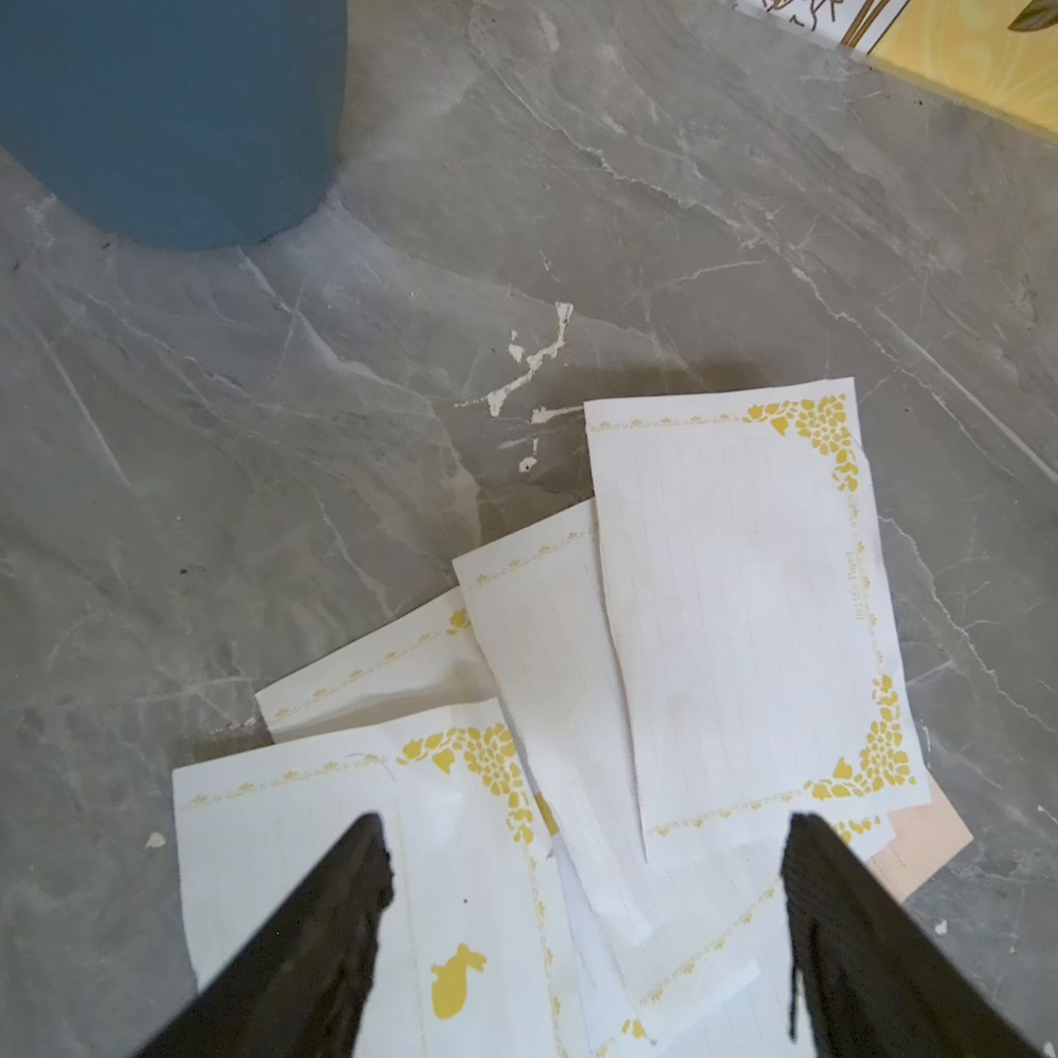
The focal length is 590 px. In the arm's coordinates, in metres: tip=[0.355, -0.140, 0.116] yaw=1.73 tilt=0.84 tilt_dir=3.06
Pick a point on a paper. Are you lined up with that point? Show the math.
Paper: pixel (748, 604)
Where the gripper would land if lowered vertically: (499, 791)
Gap right in the picture ≈ 0.084 m
Gap up in the picture ≈ 0.056 m
Picture right, in the arm's axes = (cos(yaw), sin(yaw)) = (cos(1.73), sin(1.73)) = (-0.159, 0.987)
Picture up, in the arm's axes = (-sin(yaw), cos(yaw)) = (-0.987, -0.159)
Move = gap right × picture right + gap up × picture up = 0.084 × (-0.159, 0.987) + 0.056 × (-0.987, -0.159) = (-0.069, 0.074) m
New position = tip + move = (0.355, -0.140) + (-0.069, 0.074) = (0.286, -0.066) m
Length of the move = √((-0.069)² + 0.074²) = 0.101 m
Lined up (within 0.02 m)? 0.101 ≥ 0.02, so no
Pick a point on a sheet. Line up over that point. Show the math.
Sheet: pixel (413, 666)
Where the gripper would land if lowered vertically: (499, 791)
Gap right in the picture ≈ -0.029 m
Gap up in the picture ≈ 0.035 m
Picture right, in the arm's axes = (cos(yaw), sin(yaw)) = (cos(1.73), sin(1.73)) = (-0.159, 0.987)
Picture up, in the arm's axes = (-sin(yaw), cos(yaw)) = (-0.987, -0.159)
Move = gap right × picture right + gap up × picture up = -0.029 × (-0.159, 0.987) + 0.035 × (-0.987, -0.159) = (-0.030, -0.034) m
New position = tip + move = (0.355, -0.140) + (-0.030, -0.034) = (0.325, -0.174) m
Length of the move = √((-0.030)² + (-0.034)²) = 0.045 m
Lined up before the move (within 0.02 m)? 0.045 ≥ 0.02, so no
